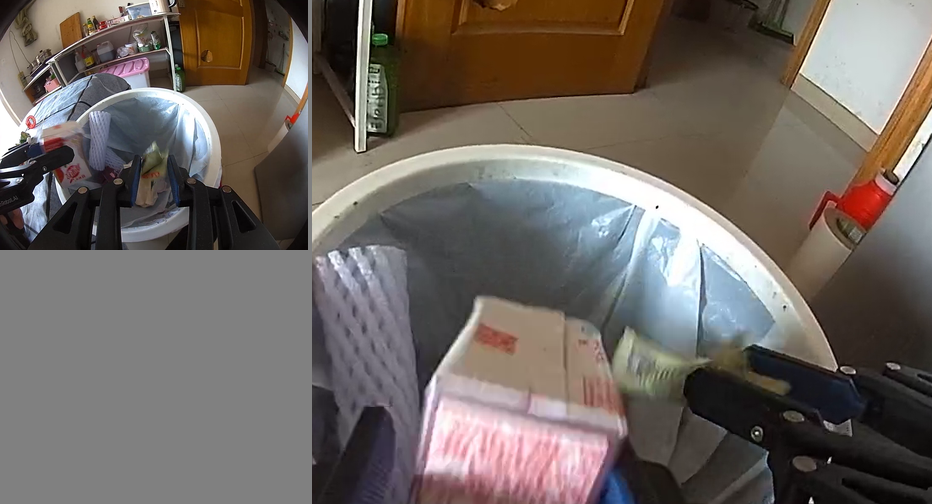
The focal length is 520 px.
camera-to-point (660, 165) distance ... 135.8 centimeters.
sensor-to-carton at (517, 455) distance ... 8.7 centimeters.
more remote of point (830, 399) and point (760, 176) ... Point (760, 176).
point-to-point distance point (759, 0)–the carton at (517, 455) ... 358.1 centimeters.
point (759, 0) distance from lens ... 308.9 centimeters.
